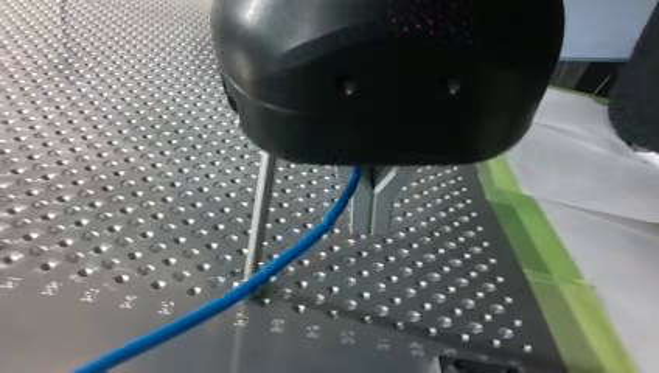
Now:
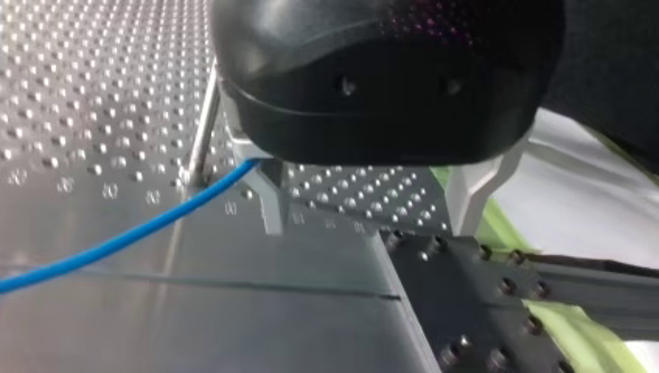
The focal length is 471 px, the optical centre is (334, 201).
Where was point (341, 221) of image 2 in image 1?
[397, 341]
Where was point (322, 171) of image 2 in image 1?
[388, 276]
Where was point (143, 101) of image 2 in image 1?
[222, 206]
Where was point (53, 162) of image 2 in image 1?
[124, 279]
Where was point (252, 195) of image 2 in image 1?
[304, 308]
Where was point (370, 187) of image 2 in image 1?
[442, 294]
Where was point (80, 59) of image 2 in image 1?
[175, 166]
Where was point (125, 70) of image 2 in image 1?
[213, 173]
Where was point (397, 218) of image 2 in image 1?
[467, 335]
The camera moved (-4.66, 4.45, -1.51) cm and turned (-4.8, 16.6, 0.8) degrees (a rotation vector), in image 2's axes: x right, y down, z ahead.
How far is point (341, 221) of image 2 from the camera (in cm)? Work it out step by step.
In image 1: (397, 341)
Lens distortion: small
With the camera's turn undone = (397, 341) rotated by (4.8, -16.6, -0.8) degrees = (261, 299)
Parallax in x = 261 − 341 = -80 px
Pixels from centre = 261 − 334 = -73 px
Depth = (focal length × move right − pixels from centre × move ahead) / parallax = (471 × (-4.66) − (-73) × (-1.51)) / (-80) = (-2194.86 − 110.23) / (-80) = -2305.09 / (-80) = 28.8 cm
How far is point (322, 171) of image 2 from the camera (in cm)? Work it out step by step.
In image 1: (388, 276)
Lens distortion: small
With the camera's turn undone = (388, 276) rotated by (4.8, -16.6, -0.8) degrees = (251, 236)
Parallax in x = 251 − 322 = -71 px
Pixels from centre = 251 − 334 = -83 px
Depth = (focal length × move right − pixels from centre × move ahead) / parallax = (471 × (-4.66) − (-83) × (-1.51)) / (-71) = (-2194.86 − 125.33) / (-71) = -2320.19 / (-71) = 32.7 cm
